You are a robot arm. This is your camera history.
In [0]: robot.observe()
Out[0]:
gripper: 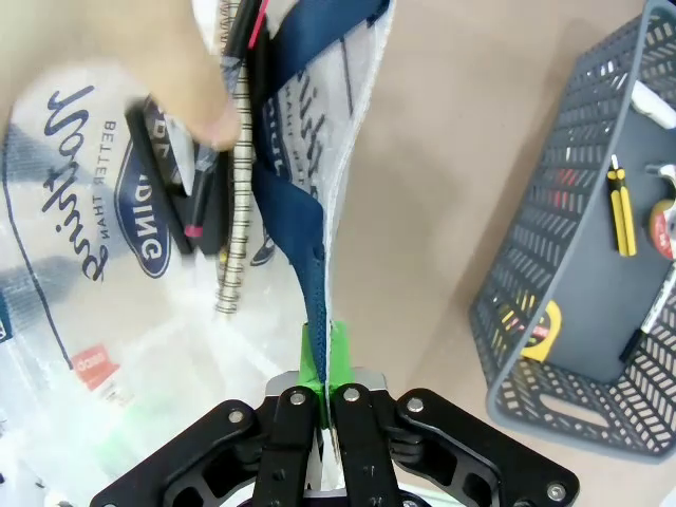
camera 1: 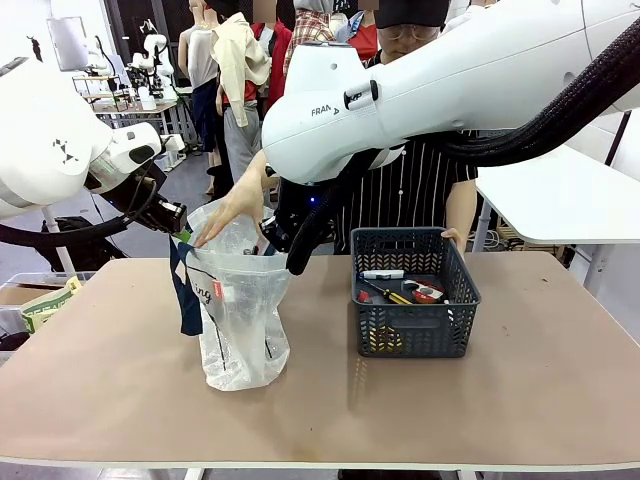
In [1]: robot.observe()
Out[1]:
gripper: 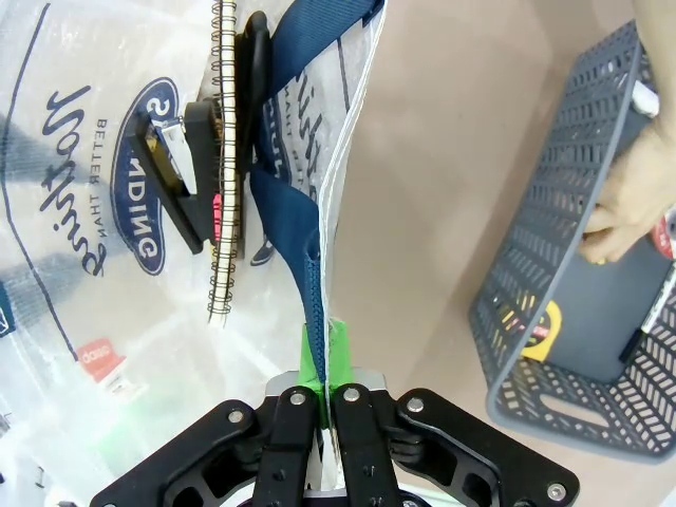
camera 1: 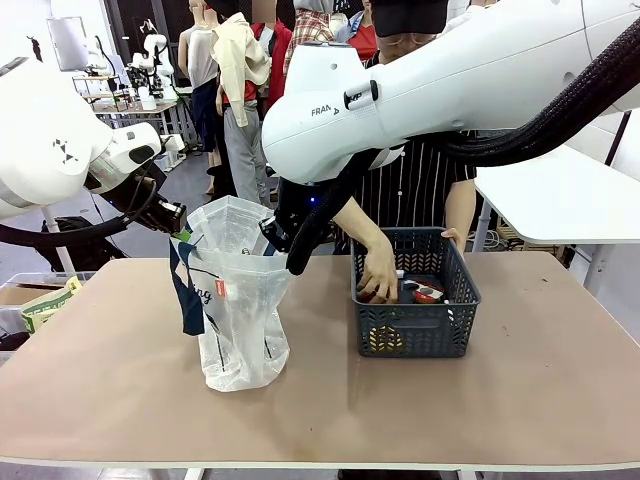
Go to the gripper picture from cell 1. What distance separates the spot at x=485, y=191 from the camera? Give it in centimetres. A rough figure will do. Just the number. 29
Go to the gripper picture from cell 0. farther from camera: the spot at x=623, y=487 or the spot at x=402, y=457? spot at x=623, y=487
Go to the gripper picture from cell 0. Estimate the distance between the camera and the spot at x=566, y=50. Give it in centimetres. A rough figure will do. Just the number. 25
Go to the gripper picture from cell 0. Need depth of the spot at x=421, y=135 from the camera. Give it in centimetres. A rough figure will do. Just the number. 29
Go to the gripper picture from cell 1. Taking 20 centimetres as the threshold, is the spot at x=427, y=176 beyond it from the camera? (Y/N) Y.
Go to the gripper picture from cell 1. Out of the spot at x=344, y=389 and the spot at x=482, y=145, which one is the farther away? spot at x=482, y=145
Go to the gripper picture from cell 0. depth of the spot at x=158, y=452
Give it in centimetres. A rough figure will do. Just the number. 8
